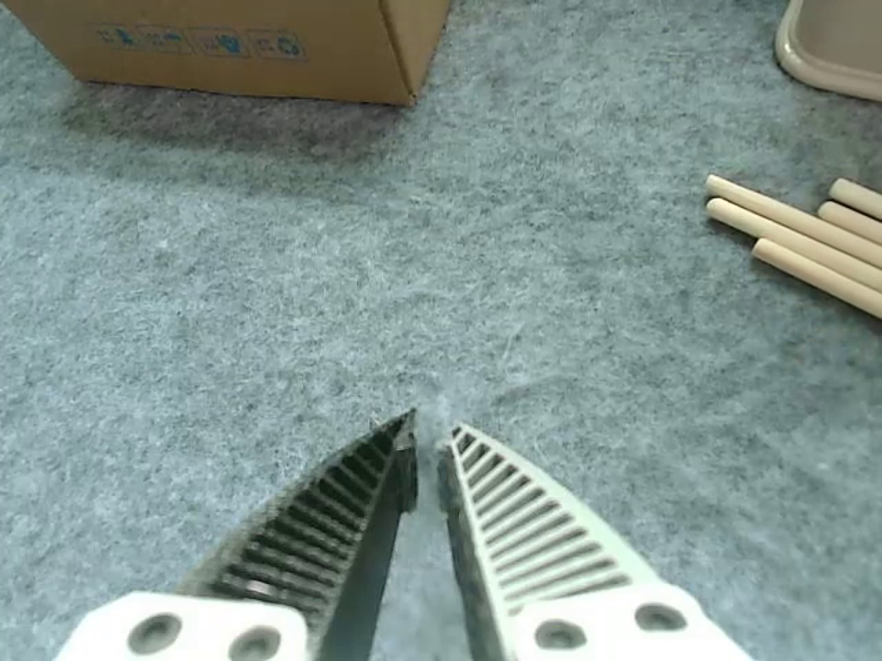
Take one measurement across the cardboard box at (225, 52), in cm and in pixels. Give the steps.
Real size ~ 14.1 cm
Endpoints: (53, 52), (432, 52)
Size in the image = 432 - 53 = 379 px
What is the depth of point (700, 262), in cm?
17.2
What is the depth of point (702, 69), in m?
0.197
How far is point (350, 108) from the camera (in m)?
0.215
